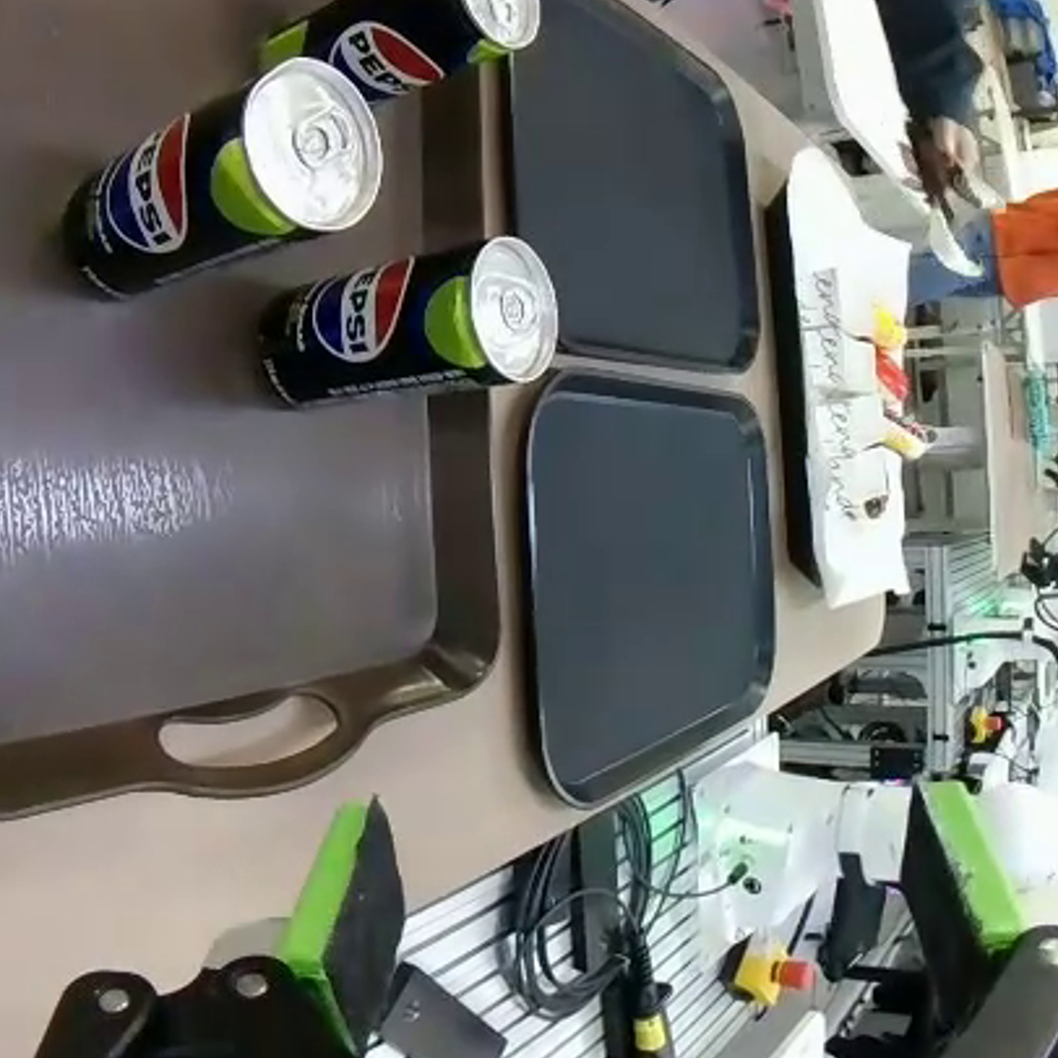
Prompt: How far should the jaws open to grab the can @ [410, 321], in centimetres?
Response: approx. 4.6 cm

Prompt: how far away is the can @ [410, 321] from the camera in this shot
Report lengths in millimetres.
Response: approx. 315 mm

